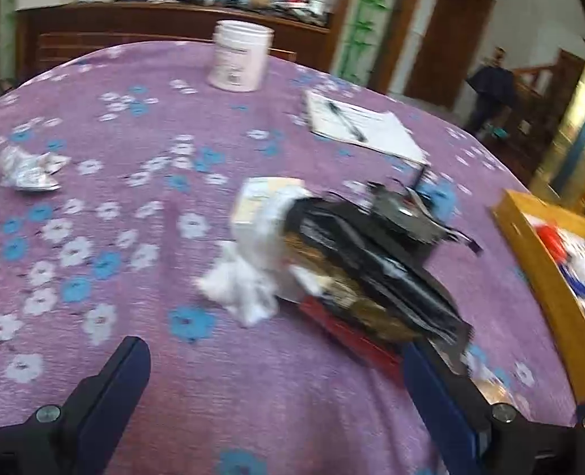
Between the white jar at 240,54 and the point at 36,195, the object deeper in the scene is the white jar at 240,54.
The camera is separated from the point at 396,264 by 6.5 in.
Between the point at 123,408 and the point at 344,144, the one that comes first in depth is the point at 123,408.
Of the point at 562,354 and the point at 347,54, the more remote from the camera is the point at 347,54.
